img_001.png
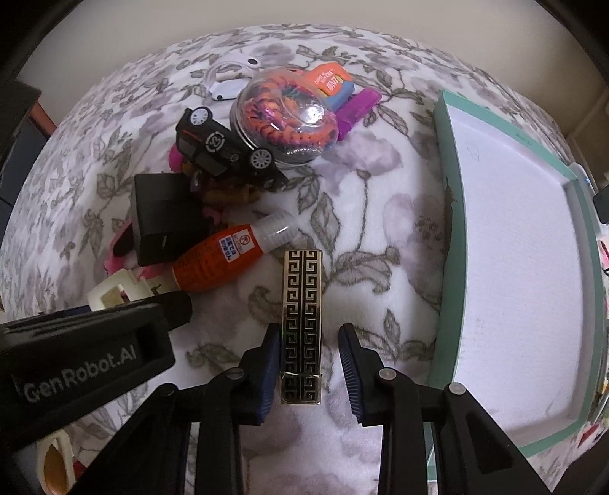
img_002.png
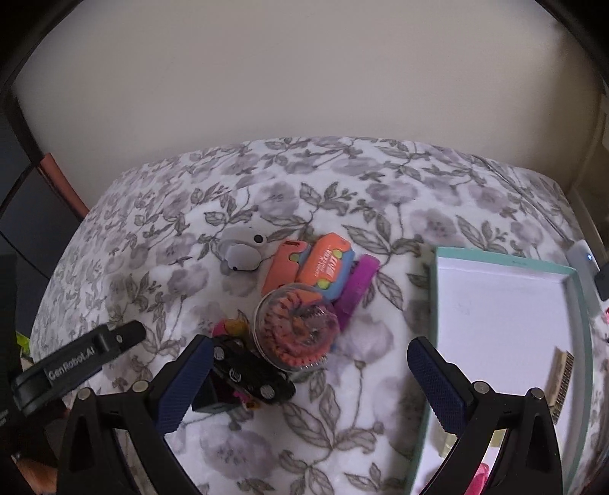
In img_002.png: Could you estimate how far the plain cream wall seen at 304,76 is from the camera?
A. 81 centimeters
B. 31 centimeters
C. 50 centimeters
B

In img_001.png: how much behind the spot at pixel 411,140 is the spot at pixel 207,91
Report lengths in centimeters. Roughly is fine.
3 centimeters

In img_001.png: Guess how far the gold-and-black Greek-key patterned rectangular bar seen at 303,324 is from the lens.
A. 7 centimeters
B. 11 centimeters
B

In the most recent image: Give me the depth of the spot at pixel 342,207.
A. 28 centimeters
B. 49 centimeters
A

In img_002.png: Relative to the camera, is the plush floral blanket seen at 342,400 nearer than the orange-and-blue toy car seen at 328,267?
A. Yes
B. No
A

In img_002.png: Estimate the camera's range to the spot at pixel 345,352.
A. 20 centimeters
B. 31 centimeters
A

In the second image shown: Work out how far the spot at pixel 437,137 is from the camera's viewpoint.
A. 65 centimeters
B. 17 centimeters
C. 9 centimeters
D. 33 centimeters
D

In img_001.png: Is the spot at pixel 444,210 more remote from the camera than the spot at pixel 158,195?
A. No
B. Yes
B

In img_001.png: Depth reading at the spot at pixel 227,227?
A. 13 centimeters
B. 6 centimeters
A

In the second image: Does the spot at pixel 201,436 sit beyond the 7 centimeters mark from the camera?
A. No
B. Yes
B

